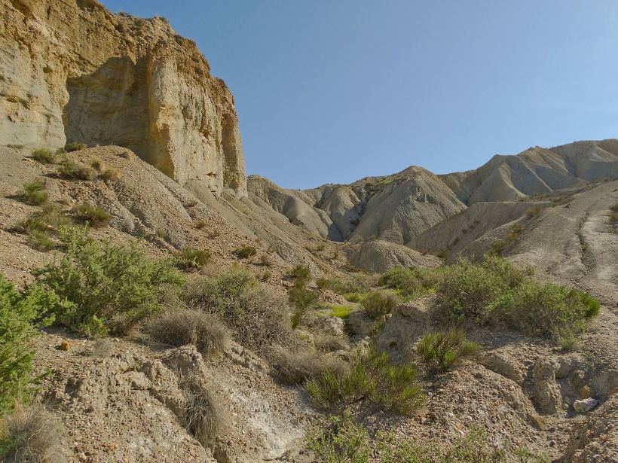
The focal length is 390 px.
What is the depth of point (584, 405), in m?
5.520
